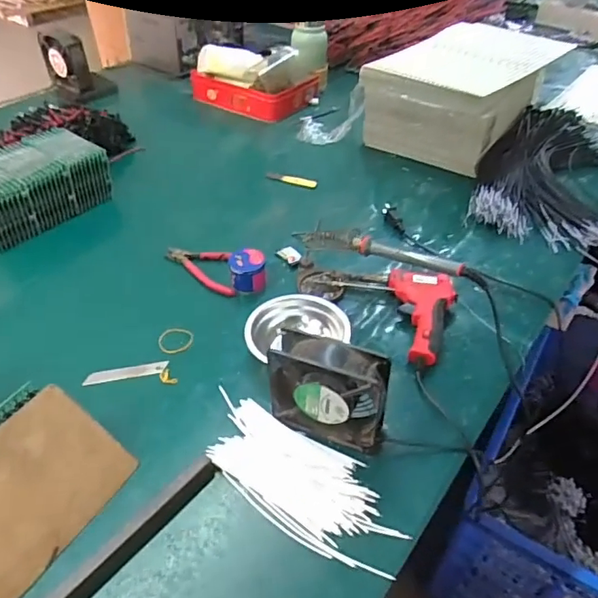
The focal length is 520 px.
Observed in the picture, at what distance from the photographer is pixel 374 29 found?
1316 mm

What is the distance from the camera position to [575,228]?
838 mm

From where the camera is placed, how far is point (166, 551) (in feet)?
1.61

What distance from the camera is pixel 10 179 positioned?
0.80 meters

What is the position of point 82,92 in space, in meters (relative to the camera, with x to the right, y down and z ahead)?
(-0.490, -0.466, 1.177)

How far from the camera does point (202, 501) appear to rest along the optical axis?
1.718ft

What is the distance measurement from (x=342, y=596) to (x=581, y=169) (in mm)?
903

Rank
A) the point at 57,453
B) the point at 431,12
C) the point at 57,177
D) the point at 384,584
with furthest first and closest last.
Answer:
1. the point at 431,12
2. the point at 57,177
3. the point at 57,453
4. the point at 384,584

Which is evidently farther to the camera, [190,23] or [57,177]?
[190,23]

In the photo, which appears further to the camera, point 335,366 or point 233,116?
point 233,116

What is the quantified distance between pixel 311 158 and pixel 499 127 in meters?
0.37

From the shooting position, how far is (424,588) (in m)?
1.06

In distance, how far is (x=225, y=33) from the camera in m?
1.35

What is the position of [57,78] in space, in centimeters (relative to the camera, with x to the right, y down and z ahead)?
(-54.8, -50.1, 118.2)

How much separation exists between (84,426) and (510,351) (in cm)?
50.4

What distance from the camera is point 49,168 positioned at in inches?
32.41

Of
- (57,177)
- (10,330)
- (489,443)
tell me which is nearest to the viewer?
(10,330)

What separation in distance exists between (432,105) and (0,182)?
2.397 ft

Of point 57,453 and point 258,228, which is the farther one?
point 258,228

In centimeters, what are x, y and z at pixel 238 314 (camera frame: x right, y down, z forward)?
(-8.7, 2.2, 74.7)

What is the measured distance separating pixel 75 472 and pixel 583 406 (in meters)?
1.07

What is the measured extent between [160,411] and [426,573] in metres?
0.75

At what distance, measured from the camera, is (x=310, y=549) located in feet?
1.57
